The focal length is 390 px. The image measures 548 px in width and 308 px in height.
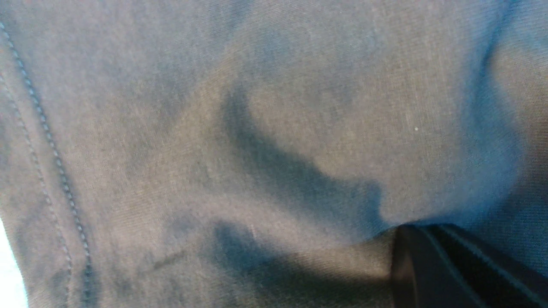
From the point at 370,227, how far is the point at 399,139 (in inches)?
1.03

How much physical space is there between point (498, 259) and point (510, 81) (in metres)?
0.044

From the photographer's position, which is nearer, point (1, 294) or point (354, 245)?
point (354, 245)

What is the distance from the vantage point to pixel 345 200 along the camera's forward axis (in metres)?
0.106

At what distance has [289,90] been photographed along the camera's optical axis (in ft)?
0.333

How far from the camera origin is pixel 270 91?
102 mm

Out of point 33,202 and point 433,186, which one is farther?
point 33,202

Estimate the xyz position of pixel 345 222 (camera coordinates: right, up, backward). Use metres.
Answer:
(0.019, -0.018, -0.108)

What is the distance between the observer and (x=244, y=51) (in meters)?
0.102

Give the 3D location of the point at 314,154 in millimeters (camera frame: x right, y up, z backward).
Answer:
(10, 1, -105)

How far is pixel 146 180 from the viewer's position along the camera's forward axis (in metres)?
0.112

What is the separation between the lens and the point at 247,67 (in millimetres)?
102

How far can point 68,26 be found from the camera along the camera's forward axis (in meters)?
0.104

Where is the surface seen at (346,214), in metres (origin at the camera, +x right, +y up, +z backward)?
(0.020, -0.015, -0.107)

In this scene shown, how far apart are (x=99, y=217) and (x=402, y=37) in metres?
0.100

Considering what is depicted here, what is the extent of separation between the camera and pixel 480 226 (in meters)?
0.104

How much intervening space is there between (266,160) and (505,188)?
0.063m

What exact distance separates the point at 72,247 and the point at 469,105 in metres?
0.123

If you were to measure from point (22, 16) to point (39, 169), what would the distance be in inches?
1.74

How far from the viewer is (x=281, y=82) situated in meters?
0.101
